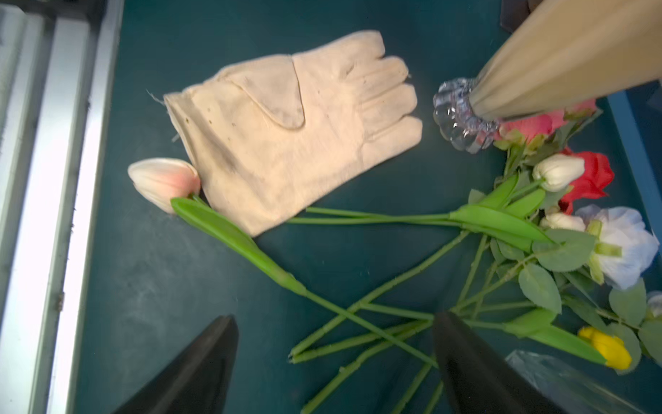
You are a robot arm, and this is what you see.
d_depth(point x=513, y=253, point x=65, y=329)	9.6 centimetres.
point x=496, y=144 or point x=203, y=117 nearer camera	Point x=203, y=117.
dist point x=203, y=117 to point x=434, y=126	26.2 centimetres.
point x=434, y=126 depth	30.3 centimetres.
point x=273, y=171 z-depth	22.7 centimetres.
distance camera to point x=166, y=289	19.2 centimetres.
